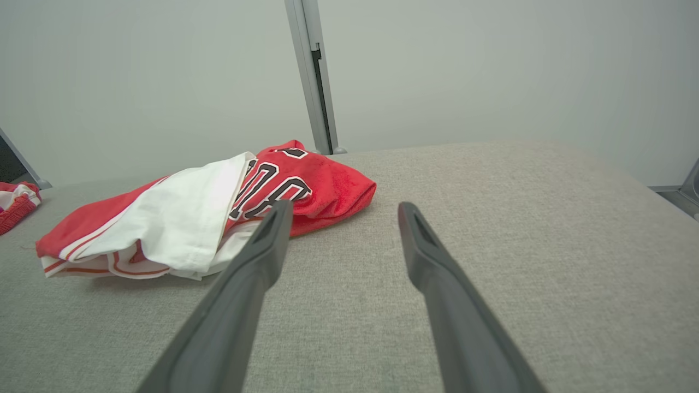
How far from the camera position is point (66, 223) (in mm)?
212

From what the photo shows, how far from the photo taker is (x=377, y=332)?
182mm

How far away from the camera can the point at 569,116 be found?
2.055ft

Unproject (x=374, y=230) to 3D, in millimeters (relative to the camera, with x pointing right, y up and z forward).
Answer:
(26, -36, 262)

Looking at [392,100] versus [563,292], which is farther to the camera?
[392,100]

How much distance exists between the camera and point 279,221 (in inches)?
3.65

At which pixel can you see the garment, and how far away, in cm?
(208, 212), 22.1 cm

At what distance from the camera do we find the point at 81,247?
0.629ft

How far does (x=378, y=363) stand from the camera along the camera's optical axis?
0.549 ft

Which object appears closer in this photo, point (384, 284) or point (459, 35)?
point (384, 284)

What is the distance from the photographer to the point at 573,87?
59.1cm

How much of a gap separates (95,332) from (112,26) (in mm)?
726

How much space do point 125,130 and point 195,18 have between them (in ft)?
1.30

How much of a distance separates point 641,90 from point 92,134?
1440 millimetres

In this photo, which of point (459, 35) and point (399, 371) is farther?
point (459, 35)

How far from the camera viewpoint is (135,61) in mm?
640

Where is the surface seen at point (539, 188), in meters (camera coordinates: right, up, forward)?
(0.215, 0.005, 0.296)

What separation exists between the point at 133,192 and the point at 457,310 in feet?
0.97
